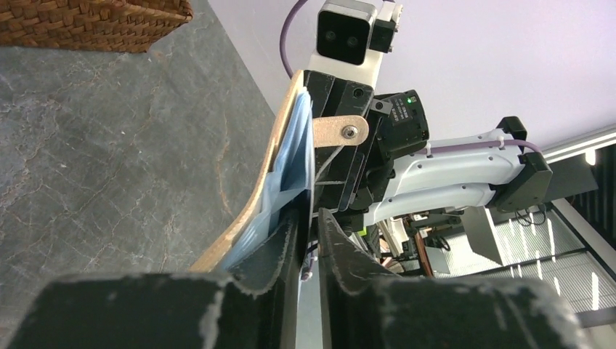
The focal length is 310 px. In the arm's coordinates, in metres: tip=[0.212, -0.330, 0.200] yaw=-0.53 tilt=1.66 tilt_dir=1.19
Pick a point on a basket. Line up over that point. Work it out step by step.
Basket: at (118, 25)
Spot straight below the gripper: (62, 310)
Gap right in the picture ≈ -0.111 m, ignoring height (the point only appears right of the landing spot because of the viewpoint)
Gap up in the picture ≈ 0.196 m
Picture right, in the arm's axes = (cos(yaw), sin(yaw)) = (cos(-0.53), sin(-0.53)) = (0.863, -0.506)
Picture up, in the arm's axes = (-sin(yaw), cos(yaw)) = (0.506, 0.863)
Move = gap right × picture right + gap up × picture up = -0.111 × (0.863, -0.506) + 0.196 × (0.506, 0.863) = (0.003, 0.225) m
Goal = tip + move = (0.212, -0.330) + (0.003, 0.225) = (0.215, -0.105) m
Distance to move = √(0.003² + 0.225²) = 0.225 m
Already lined up (within 0.02 m)? 0.225 ≥ 0.02, so no
